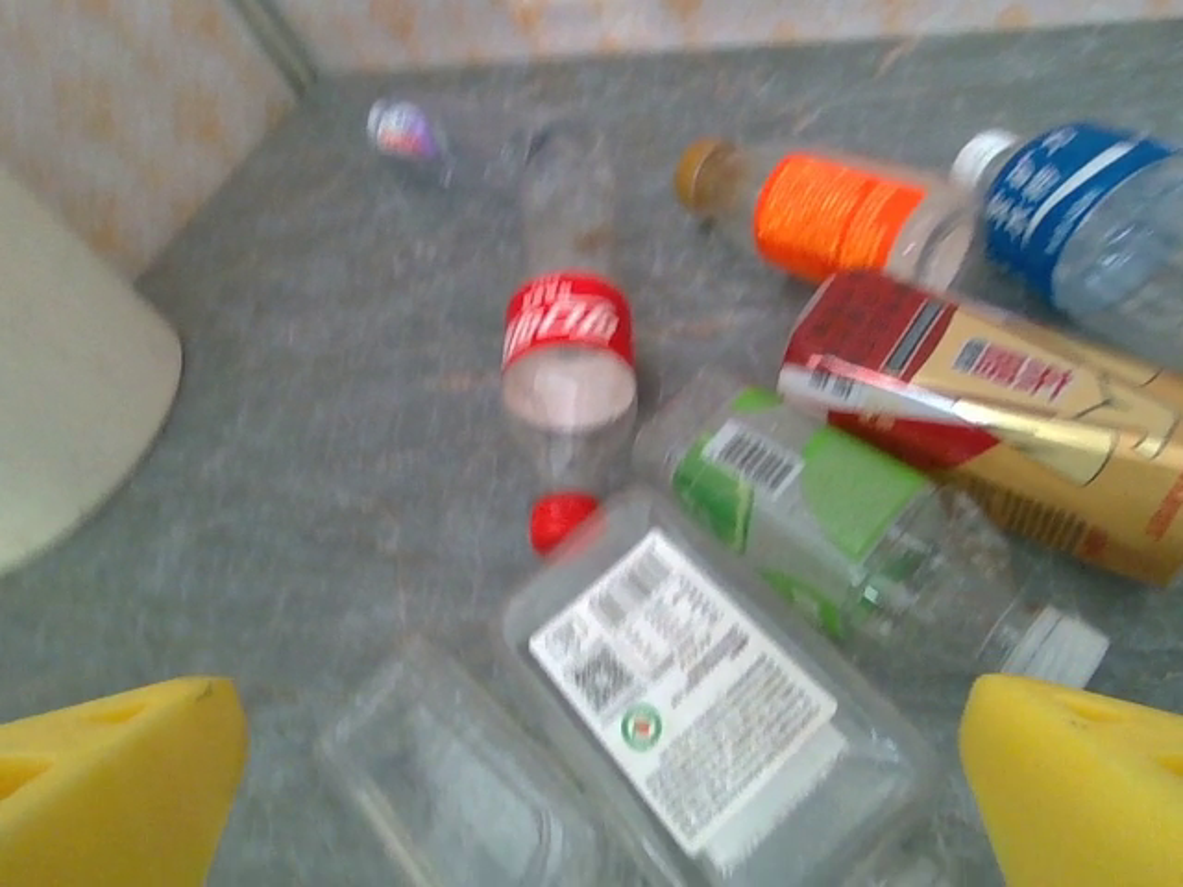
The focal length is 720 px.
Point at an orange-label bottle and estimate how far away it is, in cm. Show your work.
Location: (832, 217)
Edge pixels: (816, 281), (850, 167)
Size in the image = √((850 − 816)² + (281 − 167)²) = 119 px
True size ≈ 4.9 cm
Depth = focal length × true size ÷ size in the image = 720 × 4.9 ÷ 119 = 29.6 cm
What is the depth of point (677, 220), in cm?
42.1
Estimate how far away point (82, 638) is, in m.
0.392
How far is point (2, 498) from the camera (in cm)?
41.0
